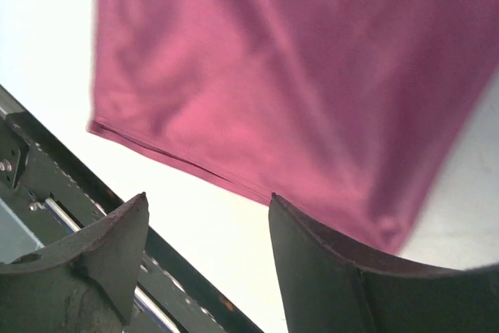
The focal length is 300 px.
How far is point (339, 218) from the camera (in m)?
0.186
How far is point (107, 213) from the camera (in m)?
0.293
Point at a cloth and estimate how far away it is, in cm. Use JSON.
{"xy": [301, 98], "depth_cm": 17.5}
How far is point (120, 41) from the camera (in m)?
0.224
